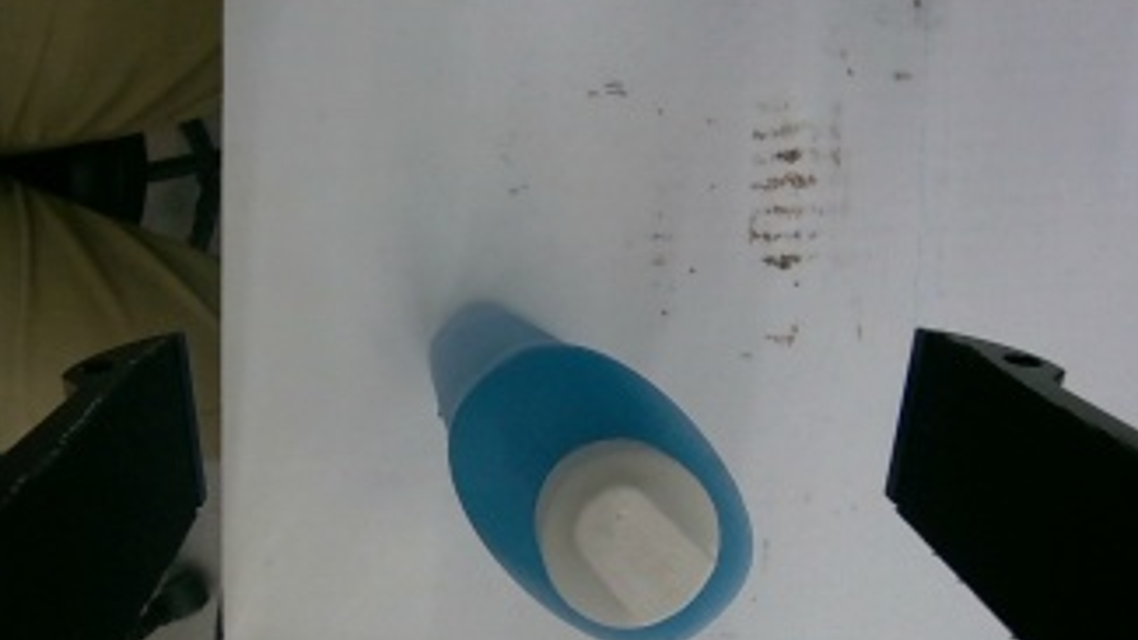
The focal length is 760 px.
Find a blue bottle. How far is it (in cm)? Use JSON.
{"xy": [600, 494], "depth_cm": 12.6}
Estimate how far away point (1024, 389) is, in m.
0.078
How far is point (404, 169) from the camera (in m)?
0.318
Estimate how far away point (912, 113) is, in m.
0.329
